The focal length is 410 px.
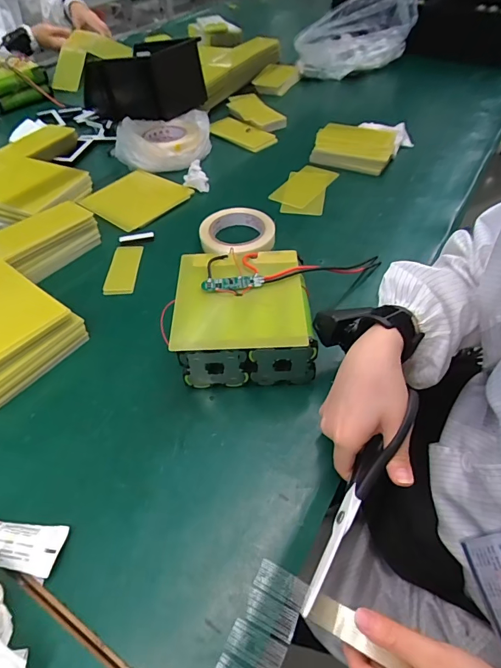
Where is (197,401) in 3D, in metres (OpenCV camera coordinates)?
(-0.056, 0.071, 0.435)

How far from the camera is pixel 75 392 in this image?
0.446 meters

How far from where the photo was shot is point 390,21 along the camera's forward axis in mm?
1062

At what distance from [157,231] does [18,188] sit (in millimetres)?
294

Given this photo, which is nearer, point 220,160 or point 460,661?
point 460,661

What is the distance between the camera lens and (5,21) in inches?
42.94

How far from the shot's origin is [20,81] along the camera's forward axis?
885 millimetres

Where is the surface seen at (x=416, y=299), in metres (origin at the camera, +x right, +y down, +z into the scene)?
(0.151, -0.031, 0.374)

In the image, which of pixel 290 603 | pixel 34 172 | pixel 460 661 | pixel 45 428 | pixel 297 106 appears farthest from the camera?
pixel 297 106

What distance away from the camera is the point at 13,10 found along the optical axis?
112.1cm

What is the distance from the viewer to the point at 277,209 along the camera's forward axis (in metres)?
0.691

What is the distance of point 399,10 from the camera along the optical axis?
3.545ft

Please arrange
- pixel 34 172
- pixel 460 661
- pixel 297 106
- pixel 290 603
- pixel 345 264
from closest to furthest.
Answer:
pixel 460 661, pixel 290 603, pixel 345 264, pixel 34 172, pixel 297 106

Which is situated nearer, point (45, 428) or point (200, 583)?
point (200, 583)

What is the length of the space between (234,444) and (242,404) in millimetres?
46

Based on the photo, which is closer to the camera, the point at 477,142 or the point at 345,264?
the point at 345,264

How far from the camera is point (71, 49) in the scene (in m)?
1.017

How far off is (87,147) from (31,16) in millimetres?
767

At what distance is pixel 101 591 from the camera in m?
0.317

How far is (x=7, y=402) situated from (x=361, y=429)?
362 millimetres

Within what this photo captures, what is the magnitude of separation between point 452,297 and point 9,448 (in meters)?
0.444

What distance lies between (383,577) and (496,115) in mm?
903

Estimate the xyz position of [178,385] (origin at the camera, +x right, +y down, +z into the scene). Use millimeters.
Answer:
(-78, 56, 447)
